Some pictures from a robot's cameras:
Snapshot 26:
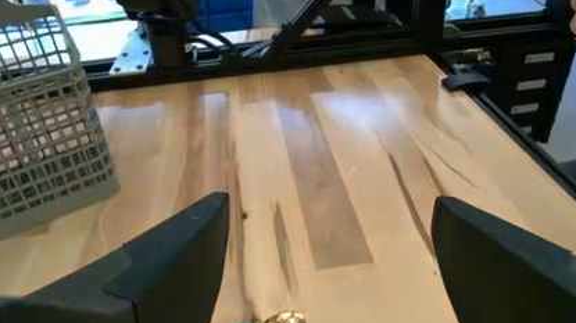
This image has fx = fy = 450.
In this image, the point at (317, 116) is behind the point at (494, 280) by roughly 44.4 cm.
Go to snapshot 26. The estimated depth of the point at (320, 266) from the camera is 34.0 cm.
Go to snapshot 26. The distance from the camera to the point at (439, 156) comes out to 44.0 cm.
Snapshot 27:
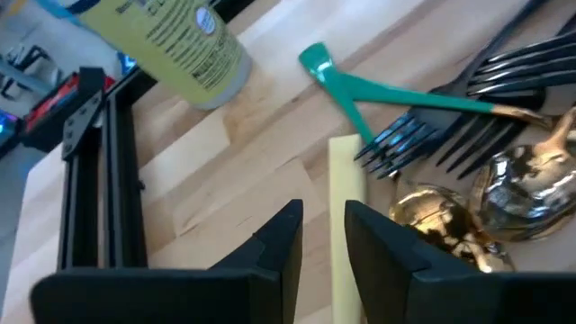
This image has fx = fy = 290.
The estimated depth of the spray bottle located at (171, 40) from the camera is 18.7 cm.
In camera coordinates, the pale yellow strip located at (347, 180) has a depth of 15.7 cm.
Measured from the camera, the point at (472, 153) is 13.8 cm away.
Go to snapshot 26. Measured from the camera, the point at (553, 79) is 66.0 cm away.
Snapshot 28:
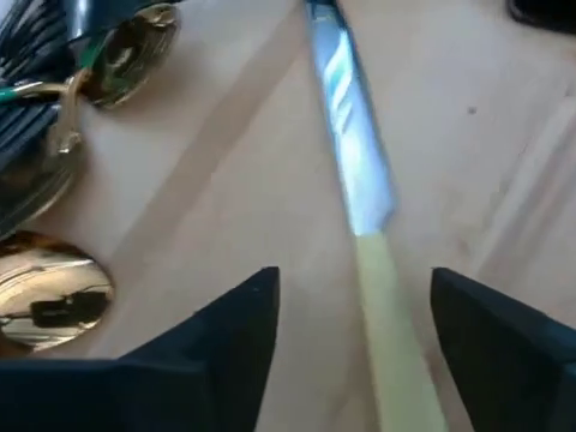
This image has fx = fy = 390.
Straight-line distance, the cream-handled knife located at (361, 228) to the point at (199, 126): 7.2 cm.
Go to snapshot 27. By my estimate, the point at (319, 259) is 15.5 cm from the camera.
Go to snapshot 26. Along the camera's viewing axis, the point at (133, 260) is 7.2 cm out.
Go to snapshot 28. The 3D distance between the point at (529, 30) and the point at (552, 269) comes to 8.7 cm.
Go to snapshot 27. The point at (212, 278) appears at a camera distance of 3.5 cm.
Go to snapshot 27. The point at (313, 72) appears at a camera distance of 20.6 cm.
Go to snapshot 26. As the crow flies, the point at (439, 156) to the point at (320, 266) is 18.0 cm.
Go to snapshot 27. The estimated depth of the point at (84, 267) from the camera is 21.9 cm.
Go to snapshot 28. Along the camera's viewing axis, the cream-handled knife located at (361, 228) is 12.9 cm out.
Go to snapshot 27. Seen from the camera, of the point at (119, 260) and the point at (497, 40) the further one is the point at (119, 260).
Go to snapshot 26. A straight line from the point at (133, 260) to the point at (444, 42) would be 63.3 cm long.
